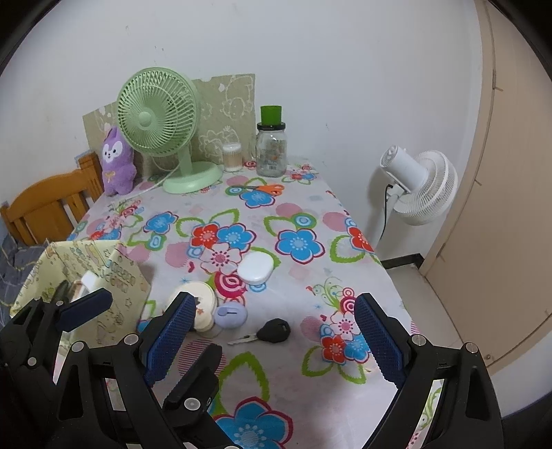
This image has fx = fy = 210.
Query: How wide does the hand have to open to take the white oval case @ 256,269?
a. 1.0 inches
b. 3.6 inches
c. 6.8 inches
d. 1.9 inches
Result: d. 1.9 inches
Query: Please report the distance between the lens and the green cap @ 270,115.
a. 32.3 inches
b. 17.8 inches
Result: b. 17.8 inches
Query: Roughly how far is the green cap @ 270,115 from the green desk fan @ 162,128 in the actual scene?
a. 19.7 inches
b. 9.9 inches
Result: b. 9.9 inches
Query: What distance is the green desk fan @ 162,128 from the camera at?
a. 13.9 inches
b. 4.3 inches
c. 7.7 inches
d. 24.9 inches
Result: a. 13.9 inches
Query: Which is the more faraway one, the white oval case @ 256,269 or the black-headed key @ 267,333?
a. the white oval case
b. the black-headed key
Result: a. the white oval case
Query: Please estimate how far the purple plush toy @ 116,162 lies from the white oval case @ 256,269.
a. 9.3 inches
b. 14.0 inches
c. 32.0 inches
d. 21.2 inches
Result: d. 21.2 inches
